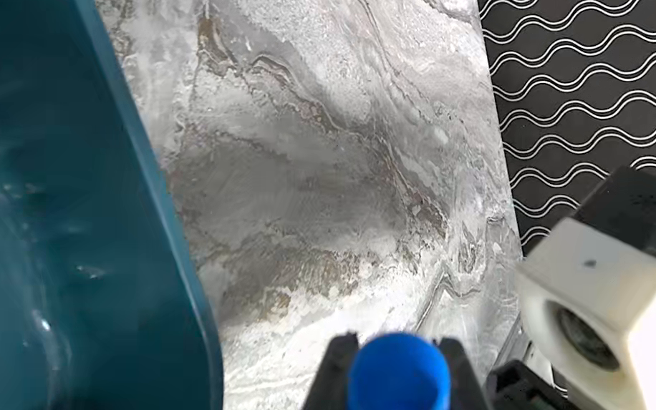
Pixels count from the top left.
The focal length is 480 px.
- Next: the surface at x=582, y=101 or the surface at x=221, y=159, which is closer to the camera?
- The surface at x=221, y=159 is in front.
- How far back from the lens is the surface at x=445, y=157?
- Close to 48.4 centimetres.
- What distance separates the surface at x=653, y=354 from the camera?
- Looks like 10.7 centimetres.
